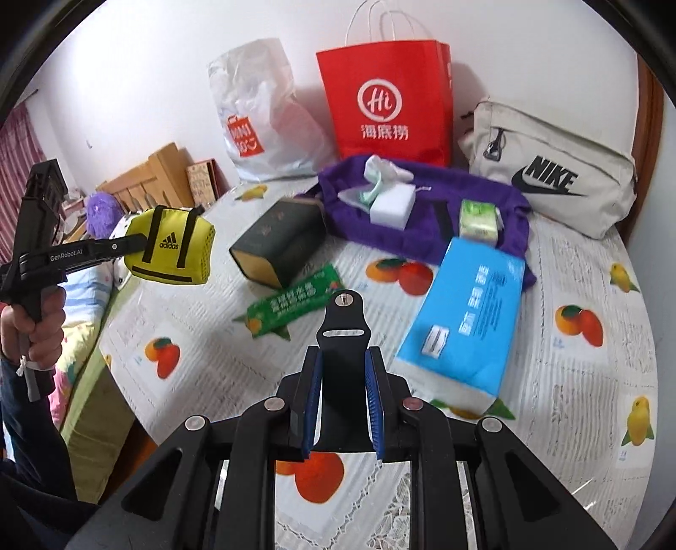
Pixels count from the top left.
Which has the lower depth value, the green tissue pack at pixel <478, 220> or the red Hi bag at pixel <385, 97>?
The green tissue pack.

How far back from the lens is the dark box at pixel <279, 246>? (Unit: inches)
Roughly 11.7 in.

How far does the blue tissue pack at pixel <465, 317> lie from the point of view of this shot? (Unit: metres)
Roughly 0.195 m.

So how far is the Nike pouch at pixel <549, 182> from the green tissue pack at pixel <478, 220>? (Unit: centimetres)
Roughly 17.3 cm.

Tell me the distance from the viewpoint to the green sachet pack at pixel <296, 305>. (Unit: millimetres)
Roughly 309 mm.

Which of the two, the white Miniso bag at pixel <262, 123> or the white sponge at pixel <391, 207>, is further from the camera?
The white Miniso bag.

